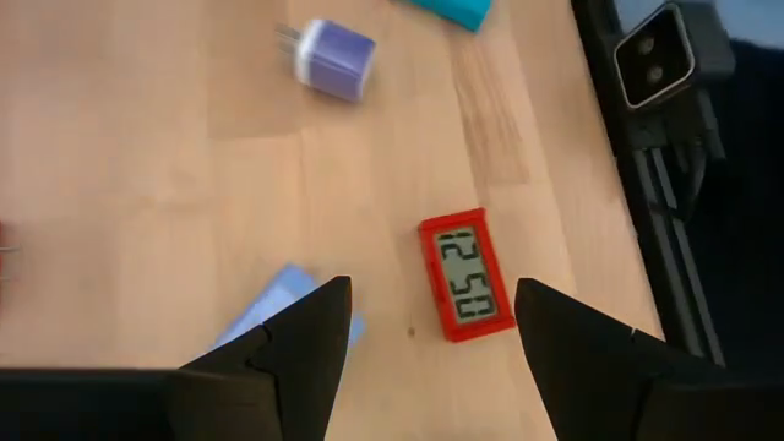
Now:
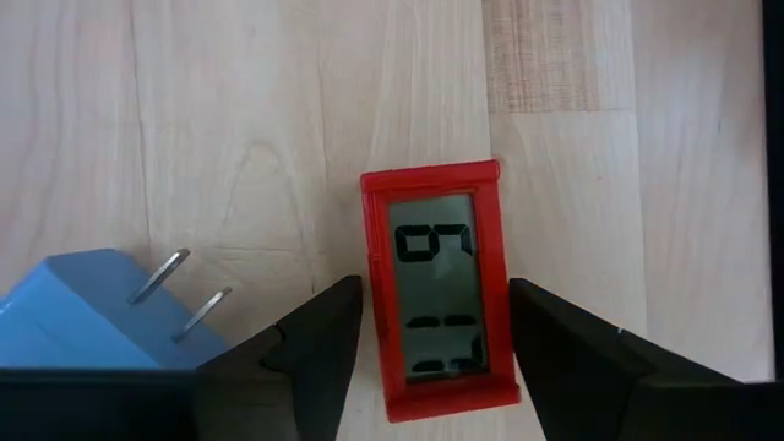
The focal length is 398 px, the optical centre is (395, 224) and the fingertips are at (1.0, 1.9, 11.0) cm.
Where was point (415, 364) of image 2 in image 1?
[461, 313]
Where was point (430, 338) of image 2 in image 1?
[466, 300]
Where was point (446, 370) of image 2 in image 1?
[477, 315]
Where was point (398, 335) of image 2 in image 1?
[450, 299]
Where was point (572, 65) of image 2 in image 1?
[514, 163]
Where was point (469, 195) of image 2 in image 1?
[472, 227]
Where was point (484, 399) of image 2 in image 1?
[497, 328]
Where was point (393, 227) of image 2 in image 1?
[439, 245]
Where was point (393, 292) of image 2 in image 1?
[444, 278]
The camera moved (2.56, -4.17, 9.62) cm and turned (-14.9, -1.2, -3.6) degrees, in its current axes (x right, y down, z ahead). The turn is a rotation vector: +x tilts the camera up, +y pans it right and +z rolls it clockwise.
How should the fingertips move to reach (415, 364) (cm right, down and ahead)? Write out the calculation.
Match in image 1: (461, 313)
Lens distortion: small
Without the rotation = (461, 313) rotated by (14.9, 1.2, 3.6) degrees = (466, 212)
Parallax in y = 212 − 364 = -152 px
Pixels from centre = 212 − 224 = -12 px
Depth = (focal length × move down − pixels from centre × move ahead) / parallax = (398 × (-4.17) − (-12) × 9.62) / (-152) = (-1659.66 − (-115.44)) / (-152) = -1544.22 / (-152) = 10.2 cm
Right of the camera = (x − centre x) × depth / focal length = (415 − 395) × 10.2 / 398 = 0.5 cm
Down from the camera = (y − centre y) × depth / focal length = (364 − 224) × 10.2 / 398 = 3.6 cm
From the fingertips = (right, down, depth) − fingertips = (0.5, 3.6, 10.2) − (1.0, 1.9, 11.0) = (-0.5, 1.7, -0.8) cm
Is that point where the fingertips would close? maybe
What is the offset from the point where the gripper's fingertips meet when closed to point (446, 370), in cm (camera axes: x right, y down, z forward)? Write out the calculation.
Match in image 1: (477, 315)
Lens distortion: small
Without the rotation = (477, 315) rotated by (14.9, 1.2, 3.6) degrees = (481, 215)
Parallax in y = 215 − 370 = -155 px
Pixels from centre = 215 − 224 = -9 px
Depth = (focal length × move down − pixels from centre × move ahead) / parallax = (398 × (-4.17) − (-9) × 9.62) / (-155) = (-1659.66 − (-86.58)) / (-155) = -1573.08 / (-155) = 10.1 cm
Right of the camera = (x − centre x) × depth / focal length = (446 − 395) × 10.1 / 398 = 1.3 cm
Down from the camera = (y − centre y) × depth / focal length = (370 − 224) × 10.1 / 398 = 3.7 cm
From the fingertips = (right, down, depth) − fingertips = (1.3, 3.7, 10.1) − (1.0, 1.9, 11.0) = (0.3, 1.8, -0.9) cm
Is that point where the fingertips would close? maybe
